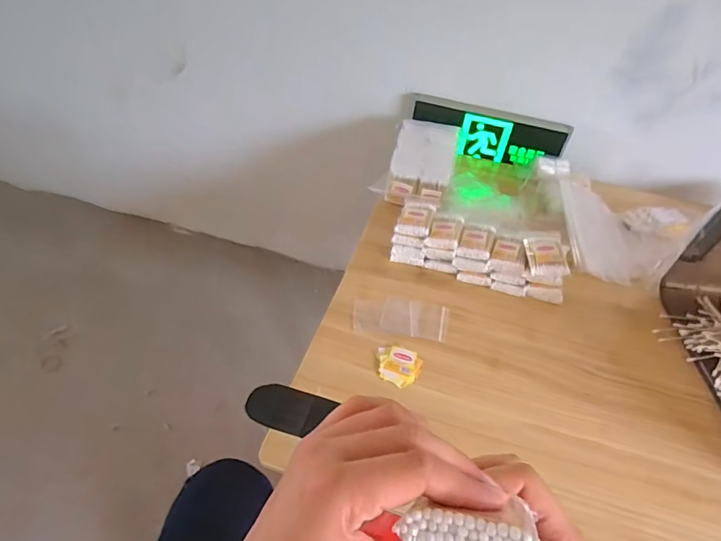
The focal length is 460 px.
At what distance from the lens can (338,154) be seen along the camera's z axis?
1.59 metres

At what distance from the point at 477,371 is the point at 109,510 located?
0.95 m

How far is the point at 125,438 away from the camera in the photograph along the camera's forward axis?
43.76 inches

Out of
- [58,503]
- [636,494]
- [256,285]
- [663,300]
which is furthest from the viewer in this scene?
[256,285]

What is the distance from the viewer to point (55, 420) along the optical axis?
1.05 meters

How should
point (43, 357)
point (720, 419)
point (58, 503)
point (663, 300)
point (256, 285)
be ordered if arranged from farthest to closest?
point (256, 285)
point (43, 357)
point (58, 503)
point (663, 300)
point (720, 419)

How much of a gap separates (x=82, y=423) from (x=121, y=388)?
0.11 m

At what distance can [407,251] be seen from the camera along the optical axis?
80.4 cm

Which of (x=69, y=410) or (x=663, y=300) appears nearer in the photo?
(x=663, y=300)

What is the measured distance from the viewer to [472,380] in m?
0.67

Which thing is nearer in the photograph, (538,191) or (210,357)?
(538,191)

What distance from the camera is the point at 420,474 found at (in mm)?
202

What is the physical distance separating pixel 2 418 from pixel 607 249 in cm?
127.5

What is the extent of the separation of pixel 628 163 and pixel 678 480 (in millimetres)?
653

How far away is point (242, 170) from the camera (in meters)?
1.53

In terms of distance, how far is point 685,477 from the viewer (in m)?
0.57

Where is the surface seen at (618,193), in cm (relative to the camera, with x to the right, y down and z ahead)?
(55.9, -16.8, 100.7)

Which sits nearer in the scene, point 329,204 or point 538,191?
point 538,191

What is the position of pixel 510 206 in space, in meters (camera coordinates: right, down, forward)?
(0.292, -0.125, 0.902)

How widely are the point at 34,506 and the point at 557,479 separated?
3.614ft

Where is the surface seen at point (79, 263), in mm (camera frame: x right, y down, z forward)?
(-796, -18, 1310)

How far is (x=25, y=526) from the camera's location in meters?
1.03

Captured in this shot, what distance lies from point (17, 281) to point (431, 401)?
117.2 cm
